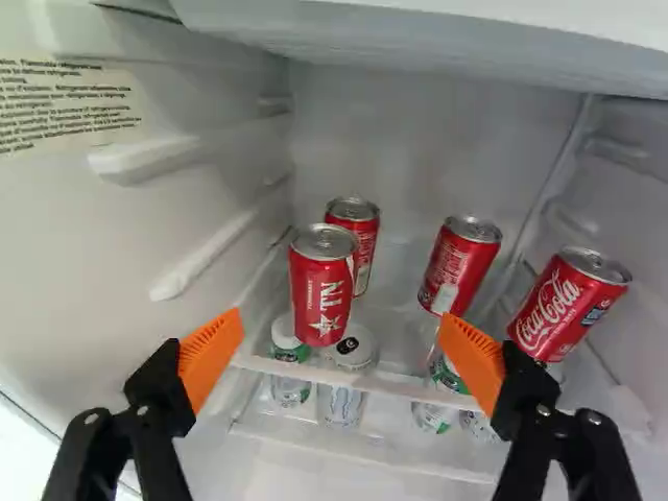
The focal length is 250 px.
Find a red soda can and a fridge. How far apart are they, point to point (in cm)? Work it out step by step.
Red soda can: at (324, 249), depth: about 19.2 cm
Fridge: at (153, 206), depth: about 15.6 cm
Offset in the image plane: about 10.8 cm
Depth offset = 19.2 - 15.6 = 3.6 cm
Total distance = sqrt(offset in the image plane^2 + depth offset^2) = sqrt(10.8^2 + 3.6^2) = 11.4 cm
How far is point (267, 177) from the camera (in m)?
0.306
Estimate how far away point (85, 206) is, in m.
0.117
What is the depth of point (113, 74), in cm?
11.5
